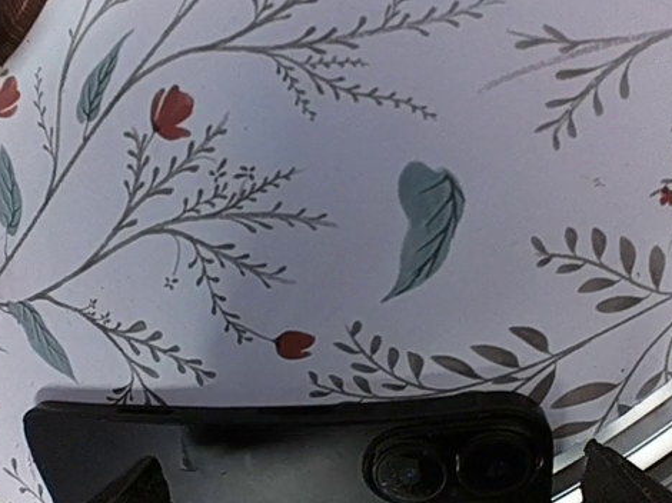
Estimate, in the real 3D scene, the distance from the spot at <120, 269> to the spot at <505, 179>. 8.8 centimeters
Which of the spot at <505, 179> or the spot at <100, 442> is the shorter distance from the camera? the spot at <505, 179>
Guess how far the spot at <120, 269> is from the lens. 11.0 centimeters
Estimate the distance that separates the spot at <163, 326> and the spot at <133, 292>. 1.1 centimeters
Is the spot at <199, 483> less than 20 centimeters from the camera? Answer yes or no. yes
